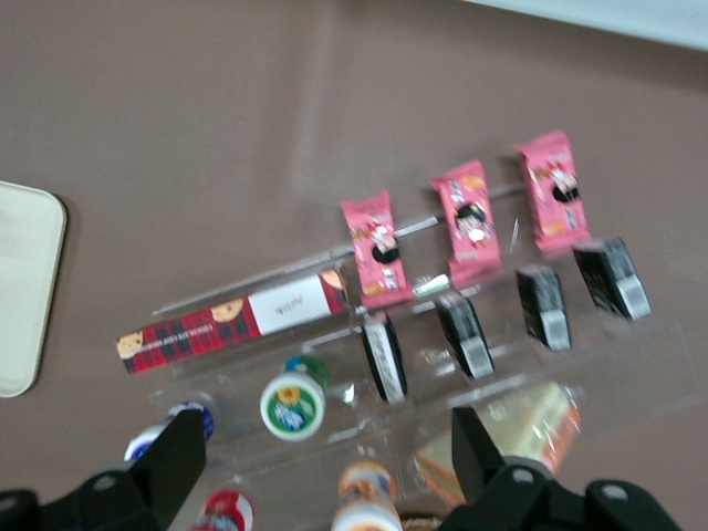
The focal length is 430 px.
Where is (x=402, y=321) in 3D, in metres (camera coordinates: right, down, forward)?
(0.053, 0.068, 0.522)

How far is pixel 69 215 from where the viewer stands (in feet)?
1.76

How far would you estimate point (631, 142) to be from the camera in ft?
1.72

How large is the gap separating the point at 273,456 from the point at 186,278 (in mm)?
250

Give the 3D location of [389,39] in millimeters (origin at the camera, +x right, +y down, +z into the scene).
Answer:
(38, -281, 525)

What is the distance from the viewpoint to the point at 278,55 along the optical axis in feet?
1.73

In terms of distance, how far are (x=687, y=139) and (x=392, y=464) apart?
1.795ft

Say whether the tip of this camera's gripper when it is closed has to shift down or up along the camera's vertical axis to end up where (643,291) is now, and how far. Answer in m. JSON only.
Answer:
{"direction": "up", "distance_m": 0.030}

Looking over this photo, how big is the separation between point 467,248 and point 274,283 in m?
0.24

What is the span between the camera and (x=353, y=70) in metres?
0.53

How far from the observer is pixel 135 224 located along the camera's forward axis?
53.5 cm

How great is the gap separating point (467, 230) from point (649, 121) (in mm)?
287

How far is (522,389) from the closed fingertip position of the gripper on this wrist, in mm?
285

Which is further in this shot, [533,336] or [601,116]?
[601,116]

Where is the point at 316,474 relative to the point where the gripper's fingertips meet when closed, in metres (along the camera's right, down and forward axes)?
(-0.043, 0.210, 0.382)

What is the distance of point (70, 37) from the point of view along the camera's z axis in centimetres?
52.9

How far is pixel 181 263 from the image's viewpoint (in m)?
0.54

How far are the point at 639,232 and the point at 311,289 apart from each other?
1.369ft

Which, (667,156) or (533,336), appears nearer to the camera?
(533,336)

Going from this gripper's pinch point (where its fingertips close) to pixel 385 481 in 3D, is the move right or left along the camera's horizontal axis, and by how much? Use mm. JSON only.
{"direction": "right", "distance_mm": 33}

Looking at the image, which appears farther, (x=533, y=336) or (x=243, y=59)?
(x=243, y=59)

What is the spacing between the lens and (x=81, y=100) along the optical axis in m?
0.53

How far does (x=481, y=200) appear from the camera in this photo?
464mm

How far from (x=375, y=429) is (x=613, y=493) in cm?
46.8

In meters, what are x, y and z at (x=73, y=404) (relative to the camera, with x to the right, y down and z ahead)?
(-0.368, 0.178, 0.544)
